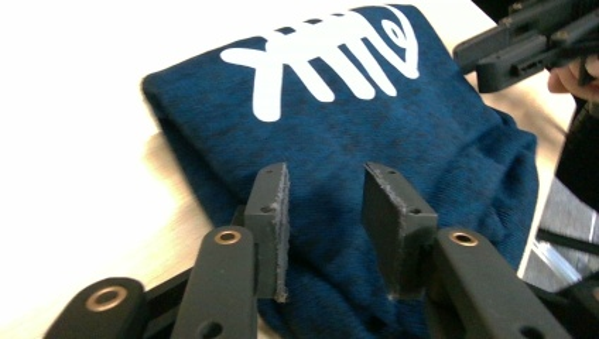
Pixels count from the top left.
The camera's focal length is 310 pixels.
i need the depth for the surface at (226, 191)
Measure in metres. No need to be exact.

Relative to the camera, the surface at (226, 191) sits at a depth of 0.11 metres.

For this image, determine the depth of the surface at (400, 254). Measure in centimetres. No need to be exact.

In this image, the depth of the surface at (400, 254) is roughly 7 centimetres.

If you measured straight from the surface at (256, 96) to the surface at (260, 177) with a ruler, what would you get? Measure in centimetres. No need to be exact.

Measured point to point, the surface at (256, 96) and the surface at (260, 177) are 5 centimetres apart.

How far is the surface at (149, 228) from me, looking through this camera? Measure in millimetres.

The camera is separated from the surface at (149, 228) by 121 millimetres.

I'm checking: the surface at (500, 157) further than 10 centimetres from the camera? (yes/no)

yes

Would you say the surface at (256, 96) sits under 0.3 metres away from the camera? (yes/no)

yes

